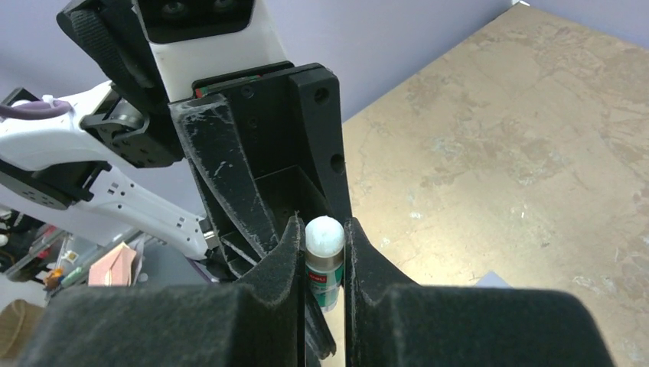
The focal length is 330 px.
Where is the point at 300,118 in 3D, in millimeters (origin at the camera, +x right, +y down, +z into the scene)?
(-14, -32, 154)

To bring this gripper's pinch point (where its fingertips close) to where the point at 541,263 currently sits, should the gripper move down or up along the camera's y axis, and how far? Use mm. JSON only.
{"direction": "down", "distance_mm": 74}

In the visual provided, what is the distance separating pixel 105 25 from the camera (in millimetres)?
171

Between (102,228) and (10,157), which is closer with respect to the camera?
(10,157)

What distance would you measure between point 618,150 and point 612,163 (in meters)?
0.02

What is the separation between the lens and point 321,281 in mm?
142

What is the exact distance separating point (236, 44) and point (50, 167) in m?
0.38

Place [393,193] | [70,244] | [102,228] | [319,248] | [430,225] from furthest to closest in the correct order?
1. [70,244]
2. [102,228]
3. [393,193]
4. [430,225]
5. [319,248]

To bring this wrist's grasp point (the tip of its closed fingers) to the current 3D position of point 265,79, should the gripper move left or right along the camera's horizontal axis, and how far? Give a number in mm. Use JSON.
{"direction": "left", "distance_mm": 27}

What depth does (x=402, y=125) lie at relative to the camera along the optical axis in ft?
2.31

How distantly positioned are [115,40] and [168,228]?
37.9 centimetres

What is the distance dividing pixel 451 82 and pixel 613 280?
46.1 cm

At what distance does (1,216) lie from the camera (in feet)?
4.53

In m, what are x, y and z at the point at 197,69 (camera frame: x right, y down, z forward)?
(-0.058, -0.052, 0.144)

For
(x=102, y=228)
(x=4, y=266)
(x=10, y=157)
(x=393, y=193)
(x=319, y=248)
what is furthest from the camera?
(x=4, y=266)

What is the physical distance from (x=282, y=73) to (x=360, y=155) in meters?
0.56

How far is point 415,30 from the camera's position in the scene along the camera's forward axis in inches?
29.39

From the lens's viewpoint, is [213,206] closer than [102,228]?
Yes

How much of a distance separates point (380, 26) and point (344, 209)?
0.67 m

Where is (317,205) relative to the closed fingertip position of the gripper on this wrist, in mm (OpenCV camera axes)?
(-5, -17, 22)

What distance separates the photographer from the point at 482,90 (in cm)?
64.6

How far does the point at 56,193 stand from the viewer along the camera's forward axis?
0.40 m

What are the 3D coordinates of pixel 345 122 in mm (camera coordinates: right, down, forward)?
(36, -157, 800)

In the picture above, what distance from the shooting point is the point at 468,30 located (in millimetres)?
788

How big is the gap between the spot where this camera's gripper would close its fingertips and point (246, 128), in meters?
0.07

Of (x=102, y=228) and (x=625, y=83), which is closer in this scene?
(x=625, y=83)

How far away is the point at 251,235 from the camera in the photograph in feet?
0.49
